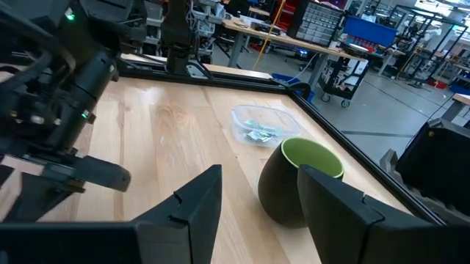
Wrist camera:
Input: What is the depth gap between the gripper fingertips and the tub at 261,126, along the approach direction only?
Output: Roughly 0.401 metres ahead of the tips.
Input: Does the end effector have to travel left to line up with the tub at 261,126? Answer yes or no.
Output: no
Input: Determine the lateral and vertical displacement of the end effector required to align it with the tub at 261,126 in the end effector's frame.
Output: Go 0.046 metres to the right and 0.115 metres down.
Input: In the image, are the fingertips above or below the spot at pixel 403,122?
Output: In the image, the fingertips are below the spot at pixel 403,122.
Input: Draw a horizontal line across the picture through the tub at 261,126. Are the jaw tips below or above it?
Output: The jaw tips appear below the tub at 261,126 in the picture.
